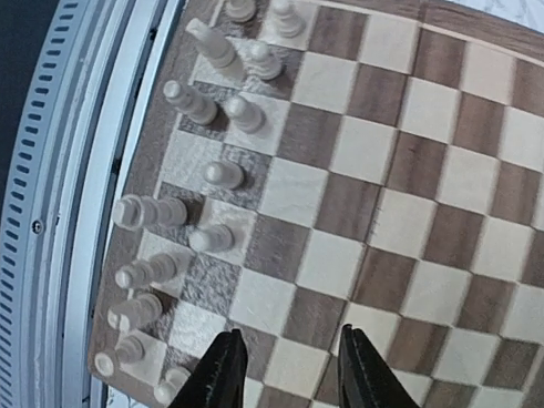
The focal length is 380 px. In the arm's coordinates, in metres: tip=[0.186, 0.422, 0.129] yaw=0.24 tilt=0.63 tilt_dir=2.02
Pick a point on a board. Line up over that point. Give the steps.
Board: pixel (421, 200)
Spot straight below the gripper: (316, 285)
Gap right in the image ≈ 0.055 m
Gap up in the image ≈ 0.041 m
Image right, in the arm's axes = (cos(yaw), sin(yaw)) = (cos(0.24), sin(0.24)) = (0.971, 0.238)
Image up, in the arm's axes = (-sin(yaw), cos(yaw)) = (-0.238, 0.971)
Move = gap right × image right + gap up × image up = 0.055 × (0.971, 0.238) + 0.041 × (-0.238, 0.971) = (0.044, 0.053) m
Goal = tip + move = (0.186, 0.422) + (0.044, 0.053) = (0.230, 0.475) m
Distance to move = √(0.044² + 0.053²) = 0.069 m
Already lined up (within 0.02 m)? 0.069 ≥ 0.02, so no
